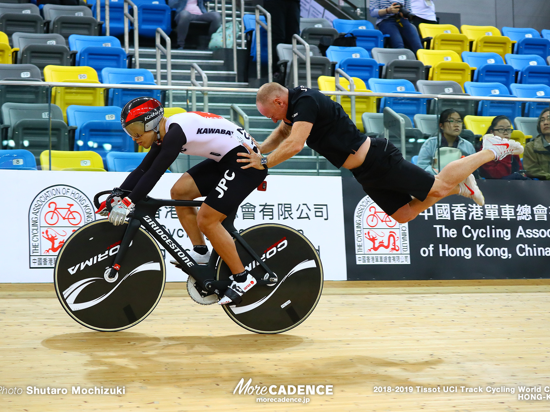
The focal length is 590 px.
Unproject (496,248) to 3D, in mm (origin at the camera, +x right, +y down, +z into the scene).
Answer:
(2486, 481, 6596)

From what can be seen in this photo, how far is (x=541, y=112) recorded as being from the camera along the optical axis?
7.02 metres

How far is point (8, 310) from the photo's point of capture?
460cm

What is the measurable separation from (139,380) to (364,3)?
37.8 feet

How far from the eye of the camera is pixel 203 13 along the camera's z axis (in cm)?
1065

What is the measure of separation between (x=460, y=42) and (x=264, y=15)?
12.5ft

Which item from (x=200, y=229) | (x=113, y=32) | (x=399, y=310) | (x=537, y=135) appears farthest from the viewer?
(x=113, y=32)

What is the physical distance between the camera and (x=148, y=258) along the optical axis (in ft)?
12.4

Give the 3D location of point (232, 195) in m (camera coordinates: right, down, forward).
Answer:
(-0.26, -0.07, 3.62)

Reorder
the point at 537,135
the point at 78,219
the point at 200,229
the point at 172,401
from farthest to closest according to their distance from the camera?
the point at 537,135 > the point at 78,219 > the point at 200,229 > the point at 172,401

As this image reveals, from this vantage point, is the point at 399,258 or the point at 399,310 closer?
the point at 399,310

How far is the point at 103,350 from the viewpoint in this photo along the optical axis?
337cm

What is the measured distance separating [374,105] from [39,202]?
12.1 feet

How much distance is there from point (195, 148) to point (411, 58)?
7.39 meters

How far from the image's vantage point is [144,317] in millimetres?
3802

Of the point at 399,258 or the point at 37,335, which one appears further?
the point at 399,258

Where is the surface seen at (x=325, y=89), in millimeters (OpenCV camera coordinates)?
(726, -1664, 8391)

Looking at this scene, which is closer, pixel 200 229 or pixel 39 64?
pixel 200 229

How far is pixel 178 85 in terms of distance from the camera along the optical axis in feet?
29.2

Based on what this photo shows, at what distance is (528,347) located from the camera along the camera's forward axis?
11.7ft

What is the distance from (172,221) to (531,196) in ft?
13.4

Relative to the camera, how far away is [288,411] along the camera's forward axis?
8.02 ft

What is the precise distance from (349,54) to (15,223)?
6.47 m
